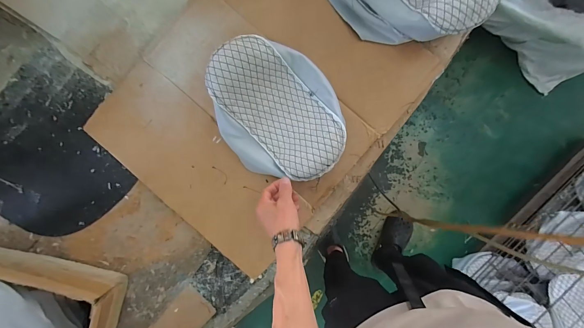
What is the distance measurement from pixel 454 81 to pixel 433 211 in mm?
634

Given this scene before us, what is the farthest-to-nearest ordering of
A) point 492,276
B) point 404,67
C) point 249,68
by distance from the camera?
point 492,276
point 404,67
point 249,68

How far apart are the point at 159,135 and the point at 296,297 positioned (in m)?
0.440

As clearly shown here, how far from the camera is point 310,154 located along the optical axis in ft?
1.797

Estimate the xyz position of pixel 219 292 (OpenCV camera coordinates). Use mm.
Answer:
(-157, 278, 614)

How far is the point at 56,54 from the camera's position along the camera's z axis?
24.65 inches

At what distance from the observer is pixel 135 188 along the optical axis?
61.6cm

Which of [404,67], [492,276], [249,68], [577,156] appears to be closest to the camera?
[249,68]

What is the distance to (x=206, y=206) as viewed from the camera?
24.00 inches

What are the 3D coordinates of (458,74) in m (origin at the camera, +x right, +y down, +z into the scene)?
(0.805, -0.432, 1.370)

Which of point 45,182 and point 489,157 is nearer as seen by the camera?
point 45,182

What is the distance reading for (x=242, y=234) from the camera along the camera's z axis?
615mm

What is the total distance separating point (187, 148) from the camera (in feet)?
2.016

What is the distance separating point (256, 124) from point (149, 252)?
358mm

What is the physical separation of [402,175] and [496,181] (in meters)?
0.422

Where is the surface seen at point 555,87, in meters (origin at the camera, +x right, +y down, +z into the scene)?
(1.217, -0.354, 1.313)

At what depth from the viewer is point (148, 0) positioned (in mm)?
652

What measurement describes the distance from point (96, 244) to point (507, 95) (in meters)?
1.674

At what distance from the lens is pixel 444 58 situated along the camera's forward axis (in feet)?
2.013

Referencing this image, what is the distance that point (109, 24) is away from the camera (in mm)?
628

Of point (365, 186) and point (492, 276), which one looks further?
point (365, 186)

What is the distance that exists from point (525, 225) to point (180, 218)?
4.151ft

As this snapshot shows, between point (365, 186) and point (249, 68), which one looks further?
point (365, 186)
